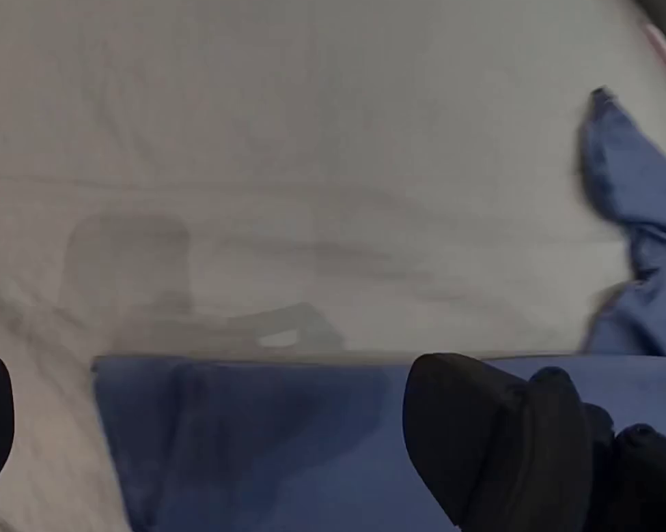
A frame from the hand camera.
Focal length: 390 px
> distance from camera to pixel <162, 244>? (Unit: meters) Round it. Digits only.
0.15
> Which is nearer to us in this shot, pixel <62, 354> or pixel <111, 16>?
pixel <62, 354>
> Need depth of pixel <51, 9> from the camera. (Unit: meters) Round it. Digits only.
0.16
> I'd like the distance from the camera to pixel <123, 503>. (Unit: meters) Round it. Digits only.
0.12
